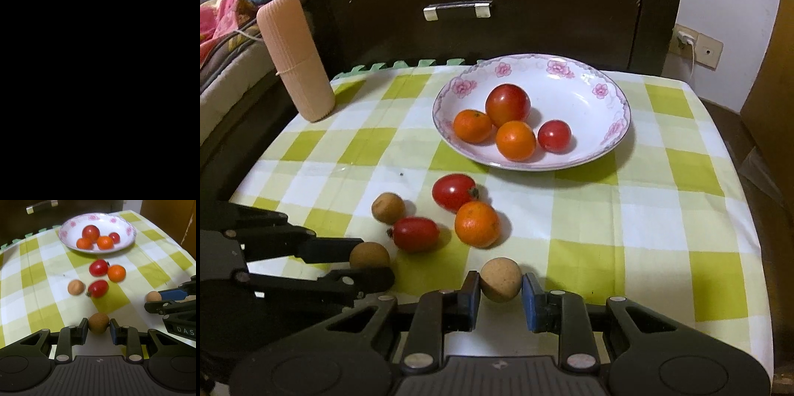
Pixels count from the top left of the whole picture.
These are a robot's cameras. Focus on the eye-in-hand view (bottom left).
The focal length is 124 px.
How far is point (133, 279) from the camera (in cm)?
22.8
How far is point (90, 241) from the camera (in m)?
0.24
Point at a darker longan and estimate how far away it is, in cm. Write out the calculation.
Pixel: (98, 323)
Endpoints: (97, 334), (99, 312)
Apparent size = sqrt((99 - 97)^2 + (334 - 312)^2) = 22 px
True size: about 2.7 cm
Depth = focal length * true size / apparent size = 124 * 2.7 / 22 = 15.2 cm
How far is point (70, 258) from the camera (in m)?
0.25
